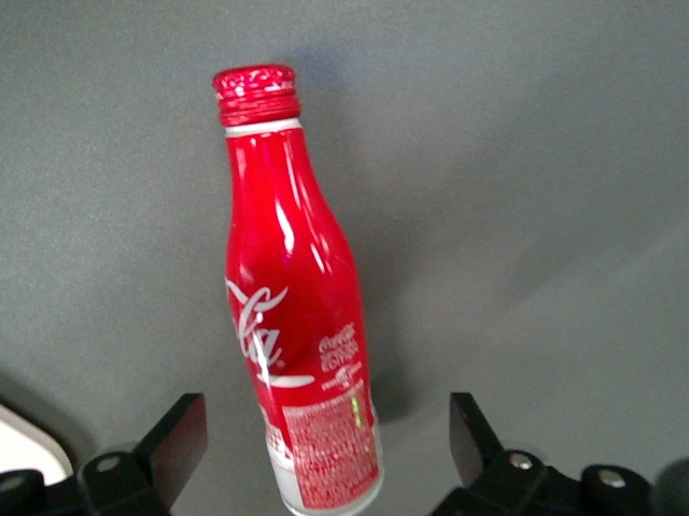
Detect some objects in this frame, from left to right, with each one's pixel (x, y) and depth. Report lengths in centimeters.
white plastic object: [23, 445], 20.1 cm
red Coca-Cola bottle: [294, 296], 13.0 cm

